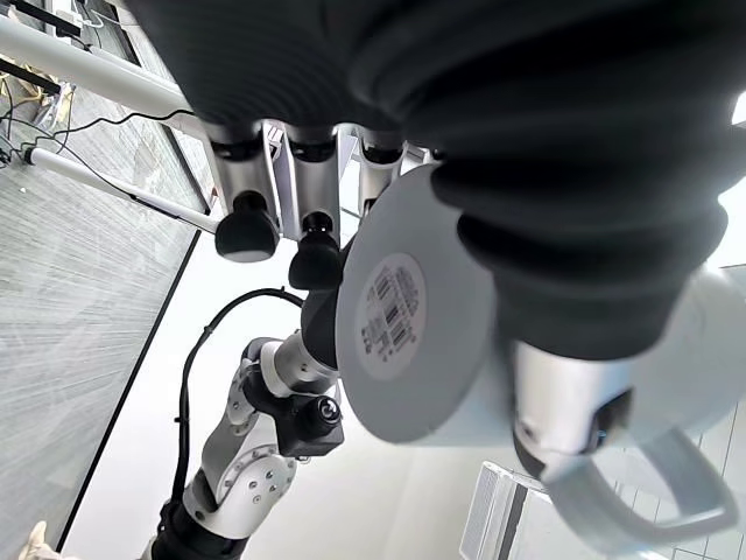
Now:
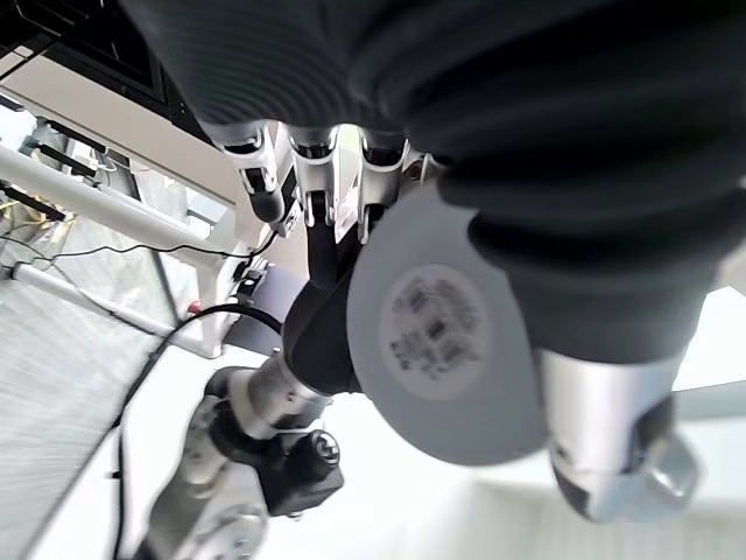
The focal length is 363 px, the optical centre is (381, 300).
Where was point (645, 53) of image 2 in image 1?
on the gripper
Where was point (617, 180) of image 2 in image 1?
on the gripper
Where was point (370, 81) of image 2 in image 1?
on the gripper
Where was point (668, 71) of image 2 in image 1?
on the gripper
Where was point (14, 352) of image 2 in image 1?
[55, 239]
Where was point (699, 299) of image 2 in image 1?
on the gripper
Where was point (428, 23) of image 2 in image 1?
on the gripper
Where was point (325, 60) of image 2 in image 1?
on the gripper
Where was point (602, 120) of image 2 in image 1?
on the gripper
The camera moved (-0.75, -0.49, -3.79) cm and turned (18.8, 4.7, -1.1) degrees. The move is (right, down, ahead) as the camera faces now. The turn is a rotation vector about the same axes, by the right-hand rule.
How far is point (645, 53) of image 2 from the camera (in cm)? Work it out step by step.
In image 1: it moves with the camera, so can't triangulate
Estimated depth ≈ 4.2 cm
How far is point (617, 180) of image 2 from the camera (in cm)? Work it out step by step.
In image 1: it moves with the camera, so can't triangulate
Estimated depth ≈ 4.8 cm
